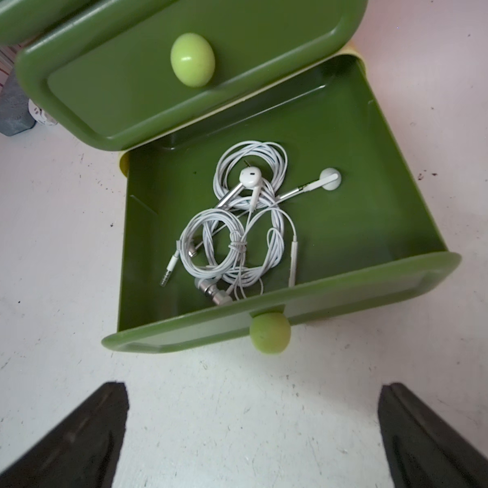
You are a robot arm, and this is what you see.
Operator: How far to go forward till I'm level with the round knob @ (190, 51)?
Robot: 0.11 meters
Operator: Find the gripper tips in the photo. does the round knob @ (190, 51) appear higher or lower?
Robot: higher
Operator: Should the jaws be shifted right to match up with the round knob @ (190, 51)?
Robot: no
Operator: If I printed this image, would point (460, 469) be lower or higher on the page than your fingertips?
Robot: lower
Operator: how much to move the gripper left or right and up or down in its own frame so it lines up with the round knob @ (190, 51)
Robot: left by 0.04 meters and up by 0.11 meters
